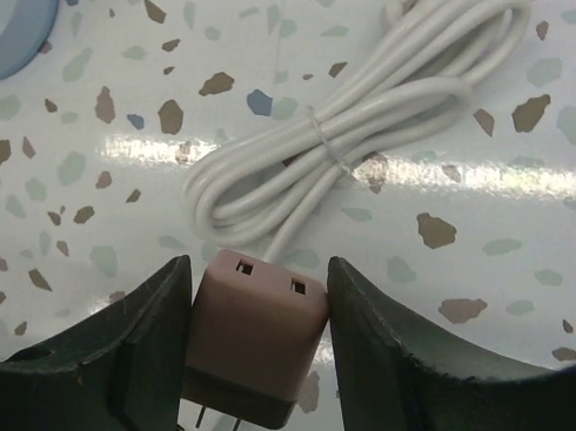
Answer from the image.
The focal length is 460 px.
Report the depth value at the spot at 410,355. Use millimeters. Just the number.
74
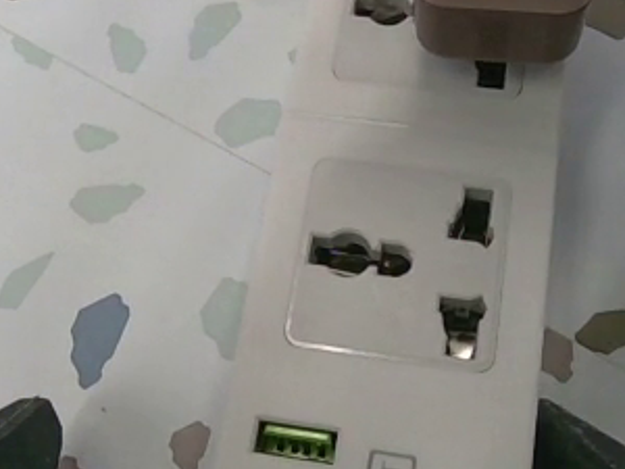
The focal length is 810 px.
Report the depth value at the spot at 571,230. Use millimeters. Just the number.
165
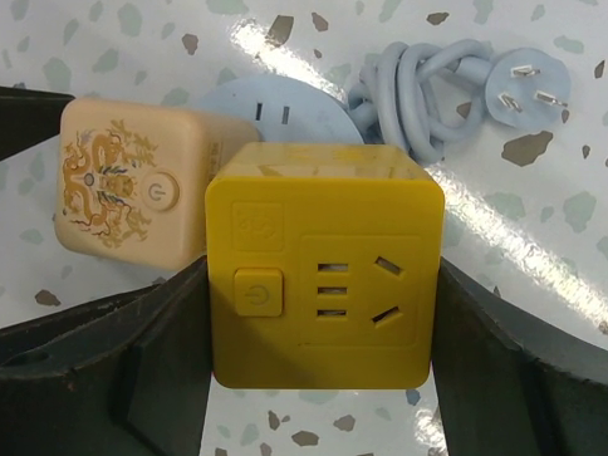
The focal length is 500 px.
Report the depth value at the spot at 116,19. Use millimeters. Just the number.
262
